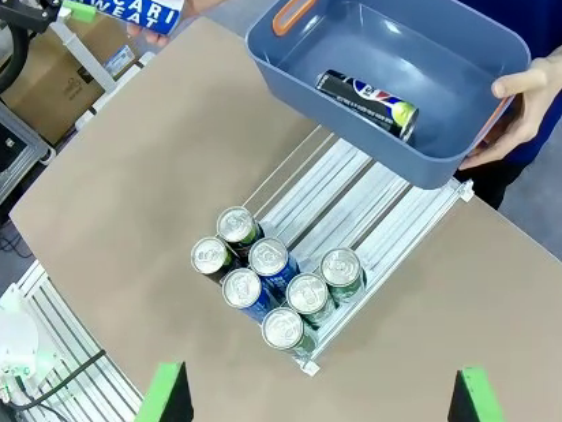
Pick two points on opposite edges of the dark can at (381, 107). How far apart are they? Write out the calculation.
Actual size ≈ 11.7 cm
Endpoints: (322, 74), (414, 126)
Apparent size = √((414 − 322)² + (126 − 74)²) = 106 px
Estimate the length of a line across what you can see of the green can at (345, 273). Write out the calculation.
Actual size ≈ 4.7 cm
Endpoints: (326, 283), (360, 266)
Apparent size = √((360 − 326)² + (283 − 266)²) = 38 px
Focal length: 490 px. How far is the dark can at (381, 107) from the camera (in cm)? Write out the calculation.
Depth = focal length × actual size ÷ apparent size = 490 × 11.7 ÷ 106 = 54.1 cm
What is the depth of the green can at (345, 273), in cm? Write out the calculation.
Depth = focal length × actual size ÷ apparent size = 490 × 4.7 ÷ 38 = 60.6 cm
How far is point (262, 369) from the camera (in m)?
0.723
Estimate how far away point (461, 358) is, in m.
0.682
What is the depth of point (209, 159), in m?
0.851
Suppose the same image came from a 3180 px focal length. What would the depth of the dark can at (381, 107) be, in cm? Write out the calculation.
Depth = focal length × actual size ÷ apparent size = 3180 × 11.7 ÷ 106 = 351.0 cm
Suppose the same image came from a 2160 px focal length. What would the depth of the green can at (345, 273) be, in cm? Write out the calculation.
Depth = focal length × actual size ÷ apparent size = 2160 × 4.7 ÷ 38 = 267.2 cm
